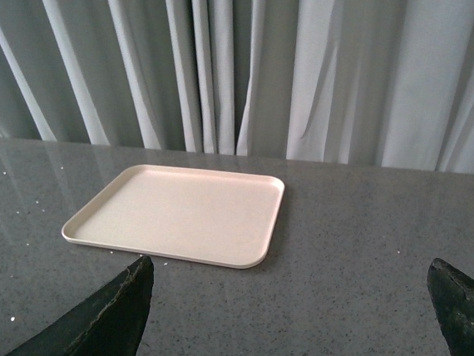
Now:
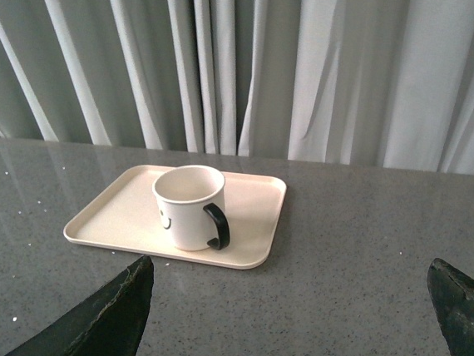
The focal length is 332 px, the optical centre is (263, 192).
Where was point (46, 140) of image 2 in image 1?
[44, 140]
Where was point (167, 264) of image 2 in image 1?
[165, 263]
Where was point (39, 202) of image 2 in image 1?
[37, 202]
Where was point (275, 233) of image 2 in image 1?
[273, 232]
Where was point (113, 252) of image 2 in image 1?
[111, 252]
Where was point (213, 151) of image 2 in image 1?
[211, 151]
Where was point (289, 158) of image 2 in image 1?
[288, 157]
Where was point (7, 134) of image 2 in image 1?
[5, 134]
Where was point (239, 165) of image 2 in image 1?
[238, 164]
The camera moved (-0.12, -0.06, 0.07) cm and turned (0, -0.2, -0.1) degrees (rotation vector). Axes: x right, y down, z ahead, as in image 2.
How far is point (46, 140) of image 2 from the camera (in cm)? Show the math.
Match in image 1: (44, 140)
Lens distortion: small
Without the rotation = (44, 140) rotated by (0, 0.2, 0.1) degrees = (46, 140)
Disparity in x = 46 - 46 = 0 px, too small to triangulate
Depth ≈ 78.4 cm
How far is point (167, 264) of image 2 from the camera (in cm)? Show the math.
Match in image 1: (165, 263)
Lens distortion: small
Without the rotation = (165, 263) rotated by (0, 0.2, 0.1) degrees = (166, 263)
Disparity in x = 166 - 167 = -1 px, too small to triangulate
Depth ≈ 43.1 cm
